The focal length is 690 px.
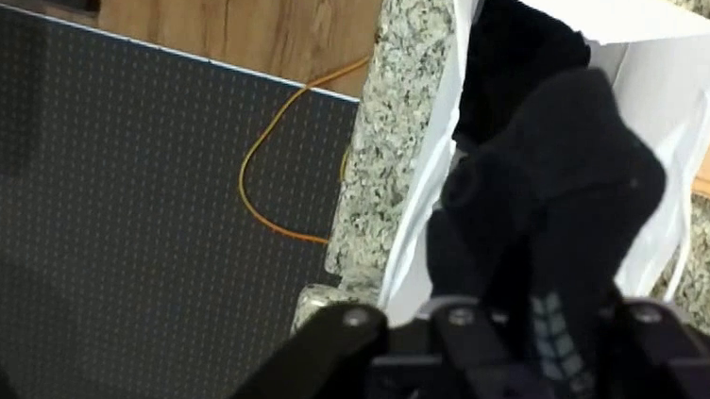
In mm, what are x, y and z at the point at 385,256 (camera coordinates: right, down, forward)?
(33, 60, 725)

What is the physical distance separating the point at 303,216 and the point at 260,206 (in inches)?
4.09

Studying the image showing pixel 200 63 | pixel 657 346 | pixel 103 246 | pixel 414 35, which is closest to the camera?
pixel 657 346

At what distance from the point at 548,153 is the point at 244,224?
5.146ft

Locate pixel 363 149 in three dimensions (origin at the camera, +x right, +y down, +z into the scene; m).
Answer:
(0.009, -0.050, 0.697)

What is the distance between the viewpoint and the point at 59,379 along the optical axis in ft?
6.165

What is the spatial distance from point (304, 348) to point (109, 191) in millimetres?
1676

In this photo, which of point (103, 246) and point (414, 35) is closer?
point (414, 35)

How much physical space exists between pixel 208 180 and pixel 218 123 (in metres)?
0.140

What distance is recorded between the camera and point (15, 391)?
1.914m

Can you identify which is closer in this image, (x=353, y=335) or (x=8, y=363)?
(x=353, y=335)

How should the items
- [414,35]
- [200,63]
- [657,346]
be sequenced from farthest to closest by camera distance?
1. [200,63]
2. [414,35]
3. [657,346]

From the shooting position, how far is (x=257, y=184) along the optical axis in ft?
5.345

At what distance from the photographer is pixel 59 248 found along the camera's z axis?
1.758m

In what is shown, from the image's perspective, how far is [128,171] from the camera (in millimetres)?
1672

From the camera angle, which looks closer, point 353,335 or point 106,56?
point 353,335

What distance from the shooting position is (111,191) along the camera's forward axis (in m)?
1.693

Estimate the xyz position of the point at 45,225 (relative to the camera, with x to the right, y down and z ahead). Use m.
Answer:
(-0.737, 0.065, 1.746)

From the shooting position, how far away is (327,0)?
4.950 feet

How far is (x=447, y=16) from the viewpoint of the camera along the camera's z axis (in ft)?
2.113

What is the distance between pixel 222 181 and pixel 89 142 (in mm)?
315

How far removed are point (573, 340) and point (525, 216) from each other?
2.4 centimetres

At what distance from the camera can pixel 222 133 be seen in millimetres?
1606
